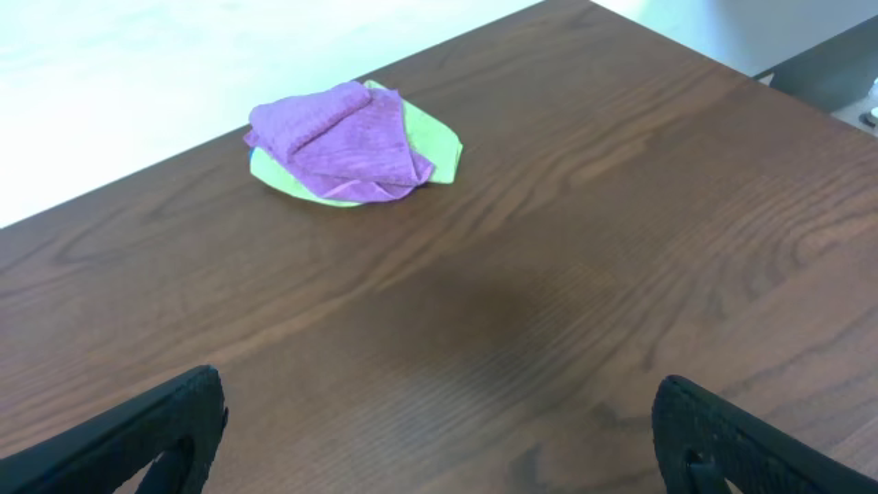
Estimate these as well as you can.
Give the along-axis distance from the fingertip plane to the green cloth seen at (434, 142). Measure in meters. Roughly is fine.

0.42

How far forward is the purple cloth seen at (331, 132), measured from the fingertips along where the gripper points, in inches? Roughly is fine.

15

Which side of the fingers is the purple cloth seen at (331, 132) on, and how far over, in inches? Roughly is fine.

left by 4

